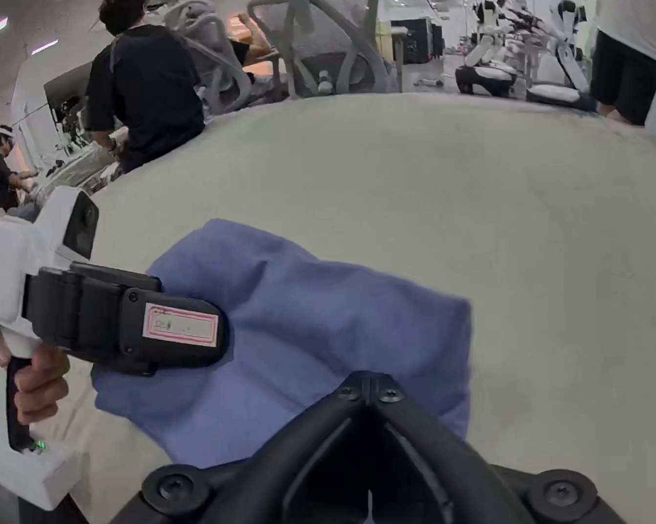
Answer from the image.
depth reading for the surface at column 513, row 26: 5.8 feet
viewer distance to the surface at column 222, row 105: 4.5 feet
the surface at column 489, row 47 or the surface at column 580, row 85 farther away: the surface at column 489, row 47
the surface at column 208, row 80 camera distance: 4.2 feet
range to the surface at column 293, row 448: 0.2 feet
